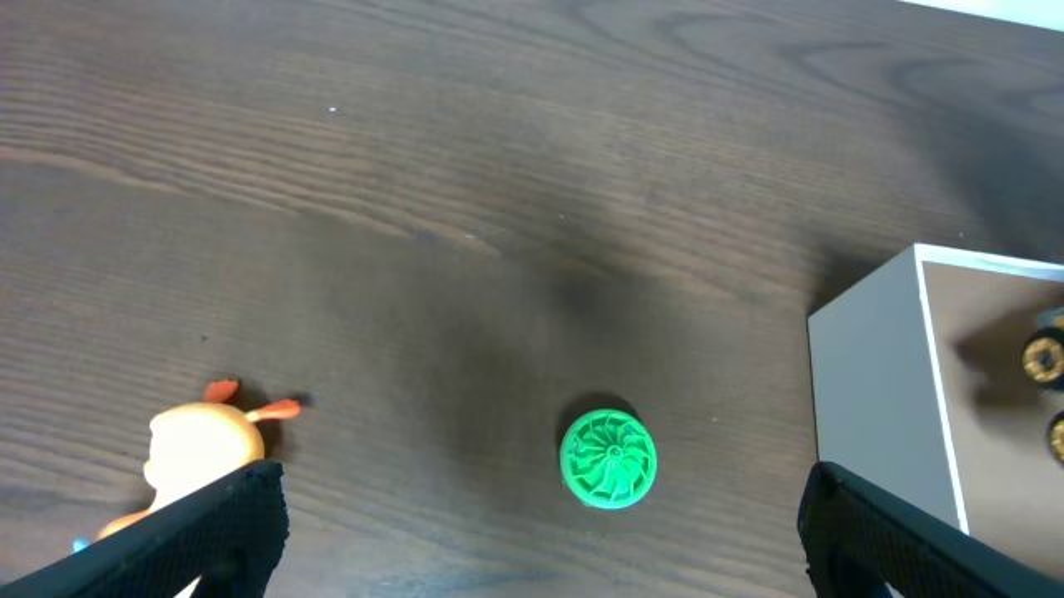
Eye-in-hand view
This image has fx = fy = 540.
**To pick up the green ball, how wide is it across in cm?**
roughly 5.0 centimeters

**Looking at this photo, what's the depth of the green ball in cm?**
roughly 28.9 centimeters

